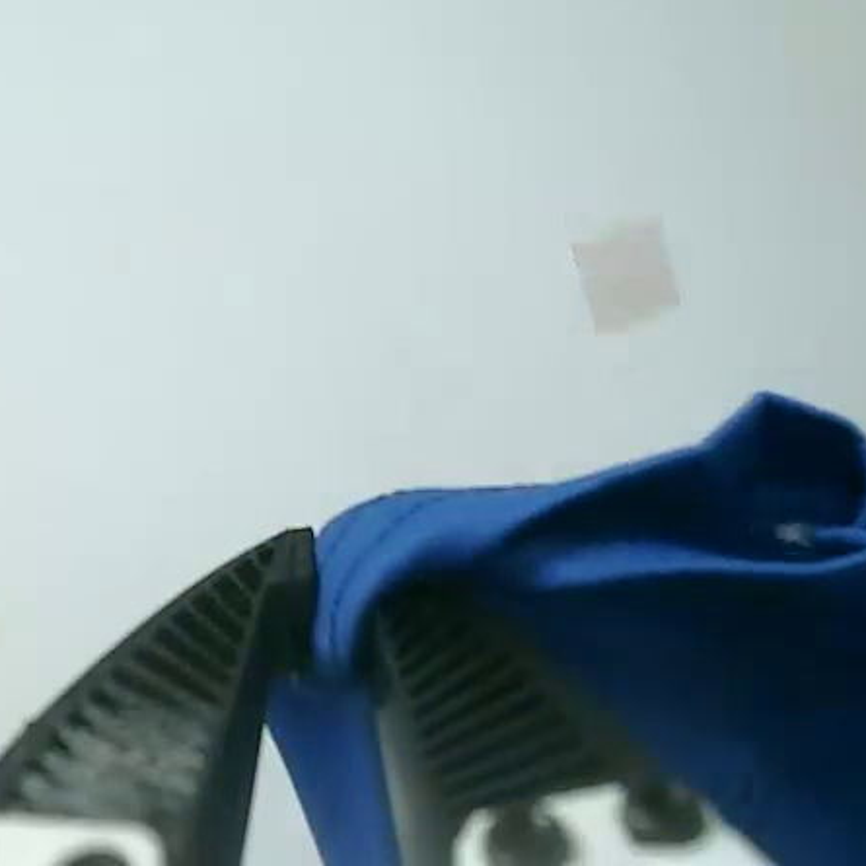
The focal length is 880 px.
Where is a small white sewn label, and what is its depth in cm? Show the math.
Location: (623, 263)
Opposite edges: (613, 226), (642, 321)
Apparent span = √((642 - 613)² + (321 - 226)²) = 99 px
Physical span ≈ 6.2 cm
Distance = focal length × physical span / apparent span = 880 × 6.2 / 99 = 55.1 cm
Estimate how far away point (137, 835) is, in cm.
7.2
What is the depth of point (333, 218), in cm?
54.6
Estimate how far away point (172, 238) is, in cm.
54.8
